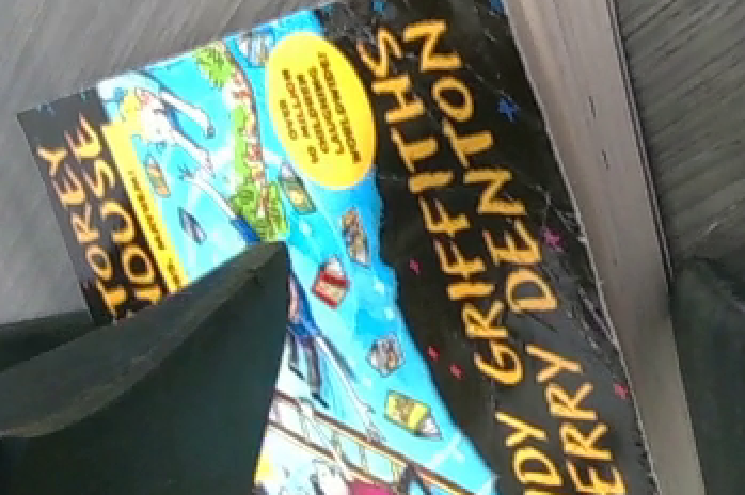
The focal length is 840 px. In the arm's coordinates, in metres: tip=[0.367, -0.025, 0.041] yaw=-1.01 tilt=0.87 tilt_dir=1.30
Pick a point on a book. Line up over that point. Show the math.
Book: pixel (428, 131)
Where the gripper would land: (478, 264)
Error right in the picture ≈ -0.008 m
Error up in the picture ≈ 0.023 m
Picture right, in the arm's axes = (cos(yaw), sin(yaw)) = (cos(-1.01), sin(-1.01)) = (0.532, -0.847)
Picture up, in the arm's axes = (-sin(yaw), cos(yaw)) = (0.847, 0.532)
Move = error right · picture right + error up · picture up = -0.008 · (0.532, -0.847) + 0.023 · (0.847, 0.532) = (0.015, 0.019) m
Target = tip + move = (0.367, -0.025) + (0.015, 0.019) = (0.382, -0.006) m
Length of the move = √(0.015² + 0.019²) = 0.024 m
Lined up to begin with (within 0.02 m)? 0.024 ≥ 0.02, so no
